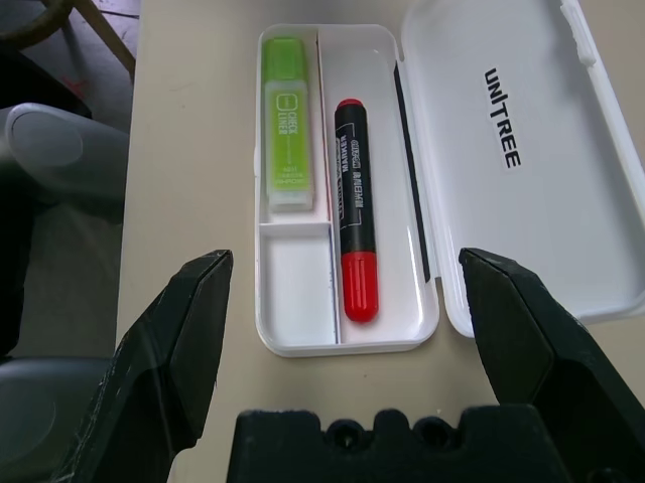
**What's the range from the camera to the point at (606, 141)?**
13.7 cm.

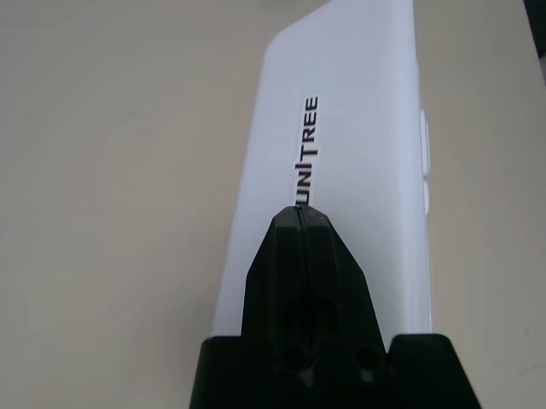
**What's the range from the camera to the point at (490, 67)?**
19.6 cm.

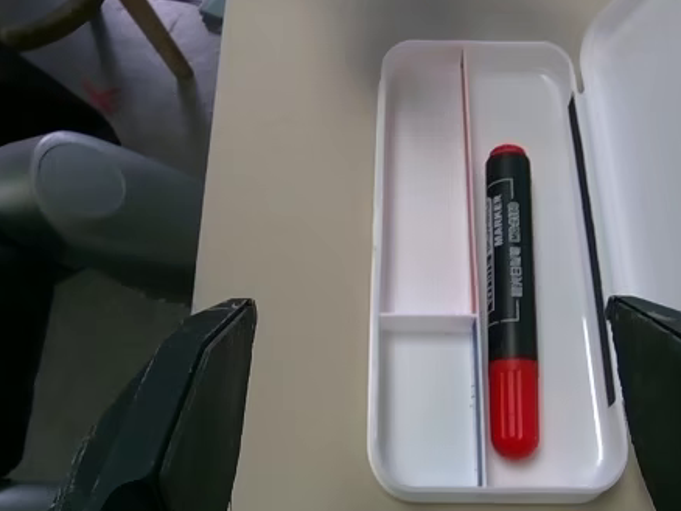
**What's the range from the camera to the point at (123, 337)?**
96.3 cm.

